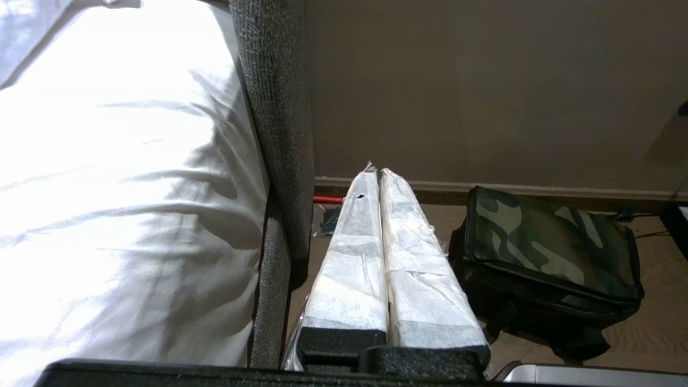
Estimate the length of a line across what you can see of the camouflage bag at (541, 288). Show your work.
Physical size ≈ 28.2 cm
Opposite edges: (530, 335), (562, 207)
Size in pixels = √((562 − 530)² + (335 − 207)²) = 132 px
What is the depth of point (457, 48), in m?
0.628
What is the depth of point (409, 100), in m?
0.719
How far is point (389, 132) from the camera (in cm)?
78.6
